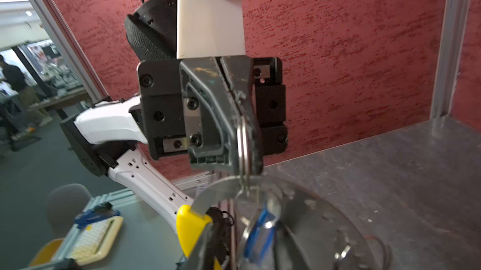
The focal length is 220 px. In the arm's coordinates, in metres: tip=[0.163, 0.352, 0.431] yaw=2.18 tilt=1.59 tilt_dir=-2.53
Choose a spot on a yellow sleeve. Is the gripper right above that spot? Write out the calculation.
Yellow sleeve: pixel (190, 225)
Where the gripper would land: (238, 235)
Error right in the image ≈ -0.020 m
Error up in the image ≈ 0.002 m
Image right, in the arm's axes = (cos(yaw), sin(yaw)) = (cos(2.18), sin(2.18)) = (-0.572, 0.820)
Image up, in the arm's axes = (-sin(yaw), cos(yaw)) = (-0.820, -0.572)
Move = error right * image right + error up * image up = -0.020 * (-0.572, 0.820) + 0.002 * (-0.820, -0.572) = (0.010, -0.018) m
Goal = tip + move = (0.163, 0.352) + (0.010, -0.018) = (0.173, 0.334) m
Distance to move = sqrt(0.010^2 + (-0.018)^2) = 0.021 m
Lined up (within 0.02 m)? 0.021 >= 0.02, so no
